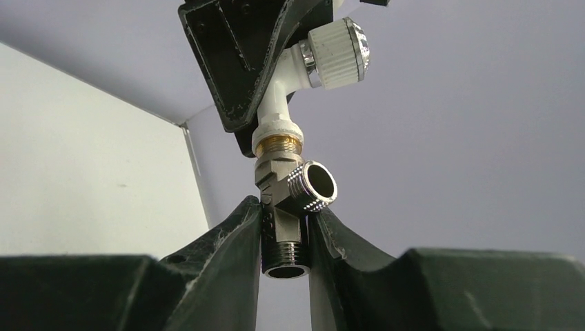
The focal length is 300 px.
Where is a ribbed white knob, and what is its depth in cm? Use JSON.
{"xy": [338, 41], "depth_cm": 16.2}
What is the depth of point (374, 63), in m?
0.792
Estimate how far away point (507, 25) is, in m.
0.671
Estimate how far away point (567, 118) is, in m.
0.592
